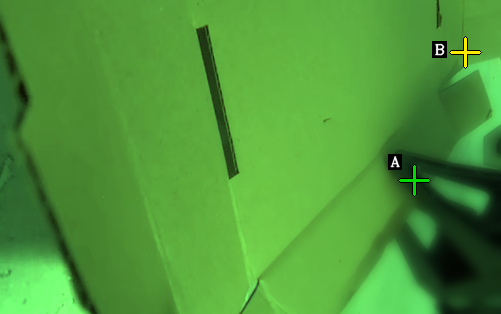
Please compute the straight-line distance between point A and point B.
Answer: Approximately 21.6 cm.
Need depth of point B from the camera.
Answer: Approximately 42.1 cm.
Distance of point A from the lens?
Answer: Approximately 27.3 cm.
